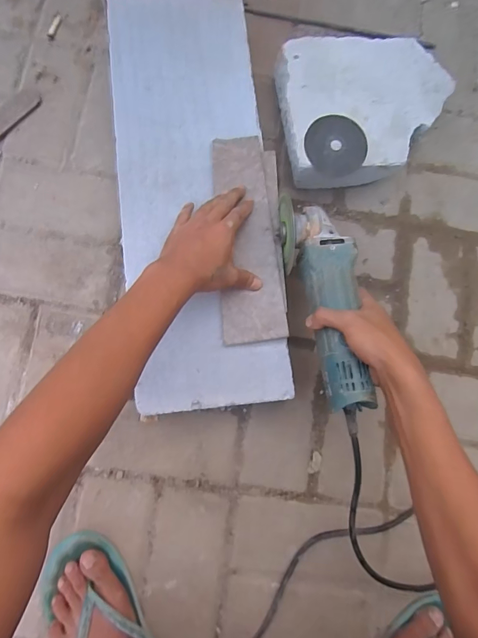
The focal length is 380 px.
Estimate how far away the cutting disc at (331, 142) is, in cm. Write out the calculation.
Edges: (303, 145), (367, 145)
True size ≈ 9.1 cm
Apparent size = 367 - 303 = 64 px
Depth = focal length · true size / apparent size = 380 · 9.1 / 64 = 54.0 cm
